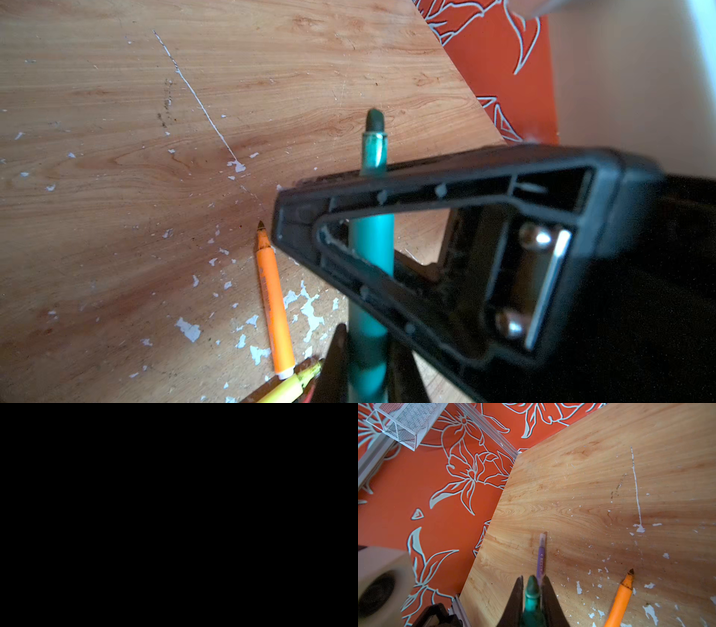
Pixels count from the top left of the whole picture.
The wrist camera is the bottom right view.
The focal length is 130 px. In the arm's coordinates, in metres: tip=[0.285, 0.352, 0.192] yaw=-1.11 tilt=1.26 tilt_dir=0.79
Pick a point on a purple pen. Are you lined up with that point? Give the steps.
Purple pen: pixel (540, 557)
Going straight down, the gripper lands at: (611, 598)
Gap right in the picture ≈ -0.122 m
Gap up in the picture ≈ 0.082 m
Picture right, in the arm's axes = (cos(yaw), sin(yaw)) = (cos(-1.11), sin(-1.11)) = (0.445, -0.896)
Picture up, in the arm's axes = (-sin(yaw), cos(yaw)) = (0.896, 0.445)
Move = gap right × picture right + gap up × picture up = -0.122 × (0.445, -0.896) + 0.082 × (0.896, 0.445) = (0.019, 0.146) m
Target = tip + move = (0.285, 0.352) + (0.019, 0.146) = (0.304, 0.498) m
Length of the move = √(0.019² + 0.146²) = 0.147 m
Lined up (within 0.02 m)? 0.147 ≥ 0.02, so no
